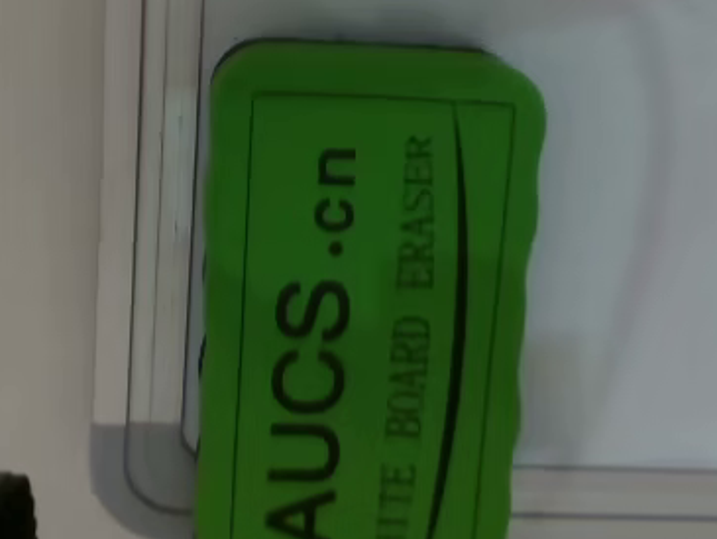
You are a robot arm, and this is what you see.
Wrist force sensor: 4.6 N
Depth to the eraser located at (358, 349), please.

The eraser located at (358, 349) sits about 20.8 cm away.

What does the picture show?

A green AUCS.cn whiteboard eraser rests on a whiteboard near a corner of its frame.

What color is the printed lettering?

Black or dark

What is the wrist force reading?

The wrist force reading is 4.6 N.

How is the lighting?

Dim, with some shadows

